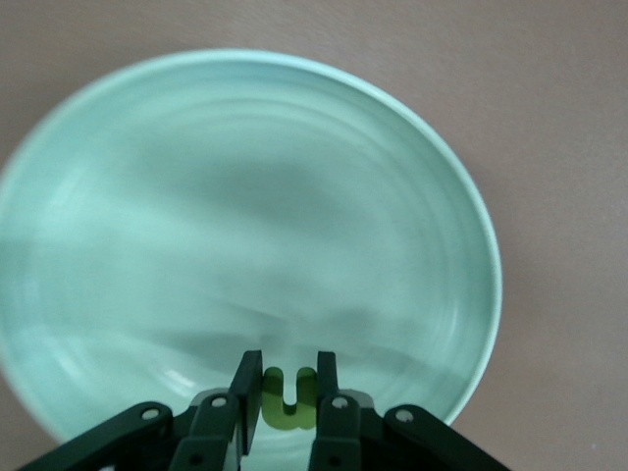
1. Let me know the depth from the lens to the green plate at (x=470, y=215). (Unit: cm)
about 13.7 centimeters
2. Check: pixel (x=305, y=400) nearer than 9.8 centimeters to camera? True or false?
false
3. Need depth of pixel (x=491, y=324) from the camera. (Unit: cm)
about 14.8 centimeters
